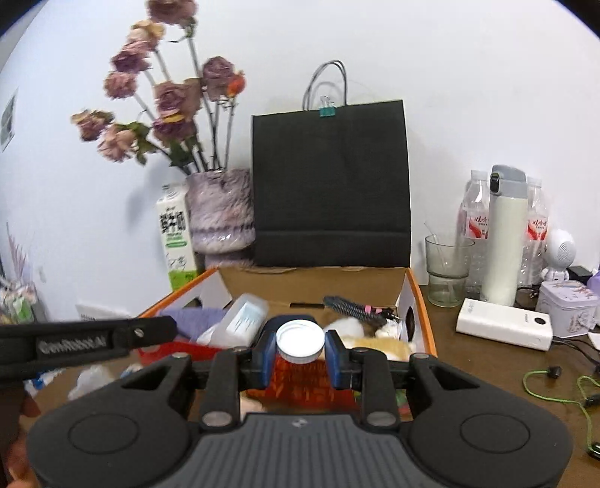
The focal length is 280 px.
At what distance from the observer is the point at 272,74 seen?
46.6cm

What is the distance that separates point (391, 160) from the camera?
367 millimetres

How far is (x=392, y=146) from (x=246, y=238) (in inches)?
11.52

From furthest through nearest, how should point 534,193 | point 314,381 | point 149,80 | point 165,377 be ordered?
point 149,80 → point 534,193 → point 314,381 → point 165,377

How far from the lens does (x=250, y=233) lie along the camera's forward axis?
0.50 m

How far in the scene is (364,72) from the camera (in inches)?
16.67

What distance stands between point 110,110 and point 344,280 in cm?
82.3

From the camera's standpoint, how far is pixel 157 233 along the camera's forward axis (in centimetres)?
67.7

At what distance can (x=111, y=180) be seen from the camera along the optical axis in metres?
0.67

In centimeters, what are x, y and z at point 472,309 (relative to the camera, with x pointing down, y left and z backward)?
(5.6, -24.6, -34.4)

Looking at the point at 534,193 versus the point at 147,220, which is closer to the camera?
the point at 534,193

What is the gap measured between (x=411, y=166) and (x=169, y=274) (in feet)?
1.77

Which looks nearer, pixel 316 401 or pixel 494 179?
pixel 316 401

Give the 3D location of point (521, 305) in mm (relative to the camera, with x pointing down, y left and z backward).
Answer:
(62, -393, -379)

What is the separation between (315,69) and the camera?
0.44 meters

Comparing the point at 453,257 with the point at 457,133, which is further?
the point at 457,133

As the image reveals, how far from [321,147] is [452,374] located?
0.40 m

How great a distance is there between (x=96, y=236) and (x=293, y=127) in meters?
0.78

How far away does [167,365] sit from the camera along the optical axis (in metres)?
0.08

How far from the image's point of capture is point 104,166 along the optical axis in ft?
2.17

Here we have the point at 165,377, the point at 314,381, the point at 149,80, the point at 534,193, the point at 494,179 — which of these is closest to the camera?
the point at 165,377

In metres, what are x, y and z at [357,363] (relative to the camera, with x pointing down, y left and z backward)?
(0.032, -0.019, -0.092)

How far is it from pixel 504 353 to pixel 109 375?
470 mm
